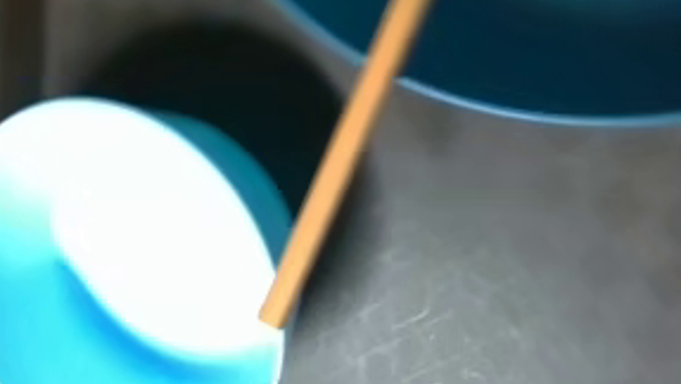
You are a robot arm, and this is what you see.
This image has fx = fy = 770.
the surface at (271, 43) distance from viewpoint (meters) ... 0.235
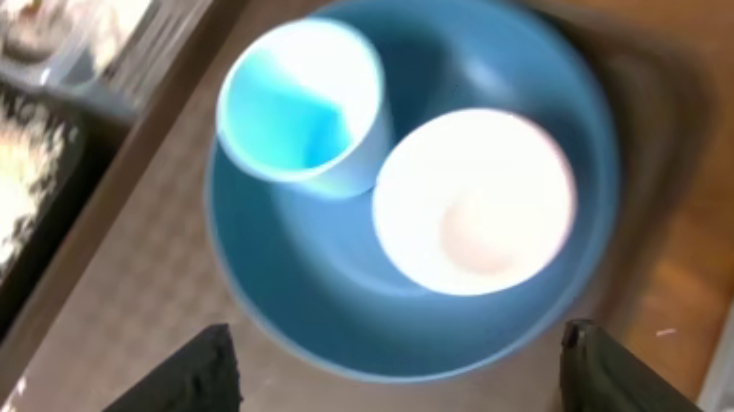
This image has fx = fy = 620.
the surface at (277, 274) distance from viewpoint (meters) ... 0.332
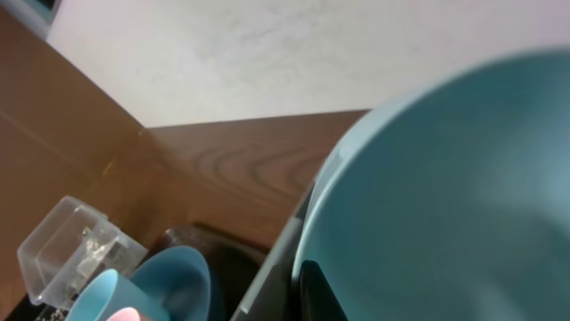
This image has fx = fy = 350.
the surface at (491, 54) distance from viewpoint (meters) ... 0.294
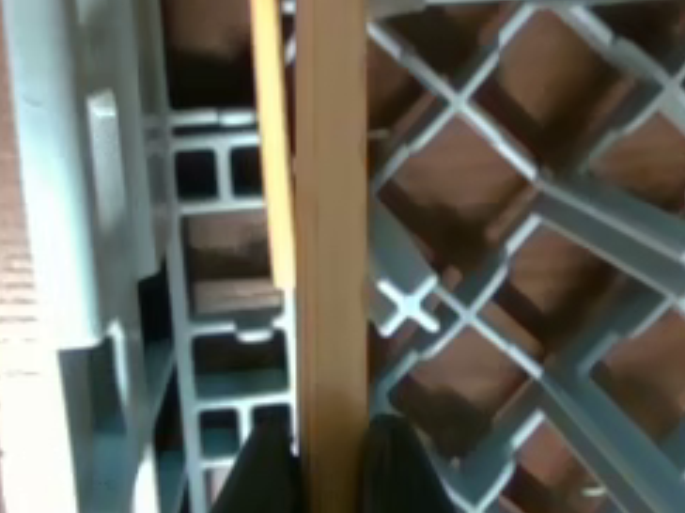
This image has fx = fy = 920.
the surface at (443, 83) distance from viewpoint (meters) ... 0.217
